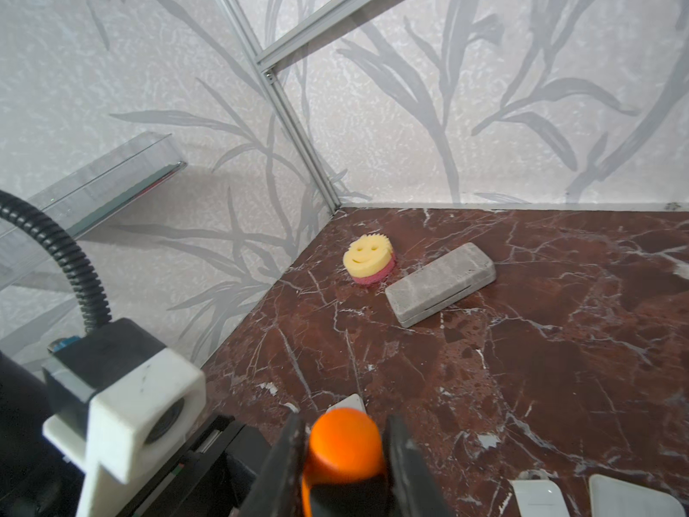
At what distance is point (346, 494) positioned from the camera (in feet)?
0.217

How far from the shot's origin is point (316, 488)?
0.064m

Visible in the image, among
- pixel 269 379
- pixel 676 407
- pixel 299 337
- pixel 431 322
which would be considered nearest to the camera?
pixel 676 407

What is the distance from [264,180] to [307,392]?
0.521 metres

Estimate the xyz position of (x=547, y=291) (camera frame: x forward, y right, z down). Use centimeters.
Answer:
(39.8, 27.4, 4.2)

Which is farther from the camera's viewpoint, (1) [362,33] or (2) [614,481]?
(1) [362,33]

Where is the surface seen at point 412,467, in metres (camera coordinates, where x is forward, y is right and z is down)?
(0.064, 0.015, 0.043)

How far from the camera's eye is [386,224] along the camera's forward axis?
2.252 feet

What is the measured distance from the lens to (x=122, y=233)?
1.905 feet

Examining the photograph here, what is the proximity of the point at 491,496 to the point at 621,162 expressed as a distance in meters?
0.460

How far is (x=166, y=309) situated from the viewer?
653 mm

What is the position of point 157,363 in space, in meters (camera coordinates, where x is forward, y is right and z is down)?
(0.110, -0.071, 0.038)

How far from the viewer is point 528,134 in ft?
1.584

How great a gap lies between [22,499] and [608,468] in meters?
0.417

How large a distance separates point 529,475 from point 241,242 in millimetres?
687

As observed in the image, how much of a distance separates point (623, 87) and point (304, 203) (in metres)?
0.682

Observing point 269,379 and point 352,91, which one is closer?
point 269,379

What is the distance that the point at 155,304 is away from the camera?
0.635 m

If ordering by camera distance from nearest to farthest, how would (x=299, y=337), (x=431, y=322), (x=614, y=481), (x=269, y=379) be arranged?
(x=614, y=481), (x=431, y=322), (x=269, y=379), (x=299, y=337)

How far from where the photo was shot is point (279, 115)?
0.772m

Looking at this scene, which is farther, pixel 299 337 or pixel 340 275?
pixel 340 275

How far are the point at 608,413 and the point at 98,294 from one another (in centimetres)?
41.8

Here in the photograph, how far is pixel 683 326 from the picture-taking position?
30.6cm
